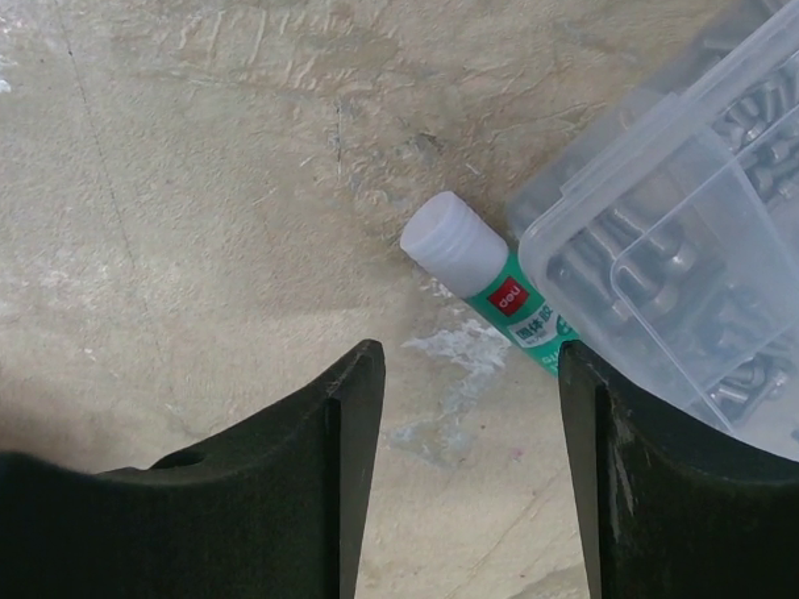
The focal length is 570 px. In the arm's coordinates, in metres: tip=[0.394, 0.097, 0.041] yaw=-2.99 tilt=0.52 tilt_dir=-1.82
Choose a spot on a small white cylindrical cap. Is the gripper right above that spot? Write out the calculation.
Small white cylindrical cap: at (449, 240)
Going straight down, the gripper lands at: (448, 341)
Offset right in the image ~ -0.003 m
Offset up in the image ~ 0.038 m
Image right, in the arm's axes = (cos(yaw), sin(yaw)) = (cos(-2.99), sin(-2.99)) = (-0.989, -0.151)
Image up, in the arm's axes = (-sin(yaw), cos(yaw)) = (0.151, -0.989)
Move = offset right * image right + offset up * image up = -0.003 * (-0.989, -0.151) + 0.038 * (0.151, -0.989) = (0.009, -0.037) m
Goal = tip + move = (0.394, 0.097) + (0.009, -0.037) = (0.403, 0.060) m
Distance to move = sqrt(0.009**2 + (-0.037)**2) = 0.038 m
Lined up (within 0.02 m)? 0.038 >= 0.02, so no
